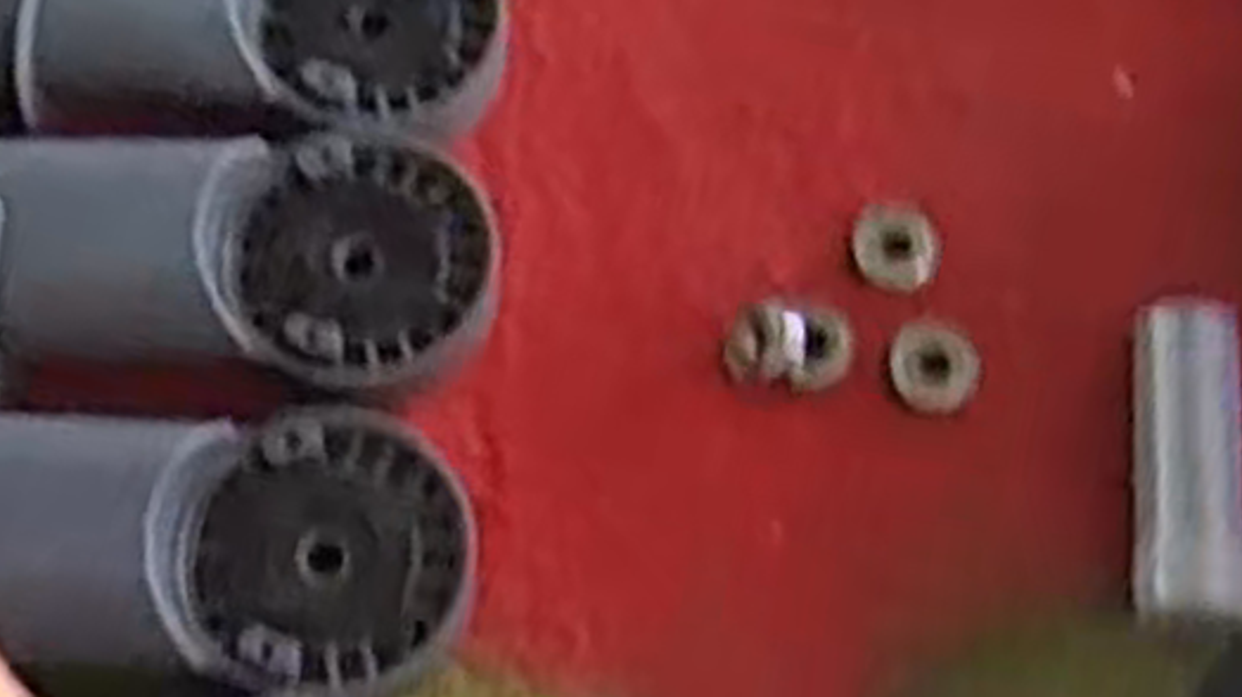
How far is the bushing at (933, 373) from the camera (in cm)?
44.6
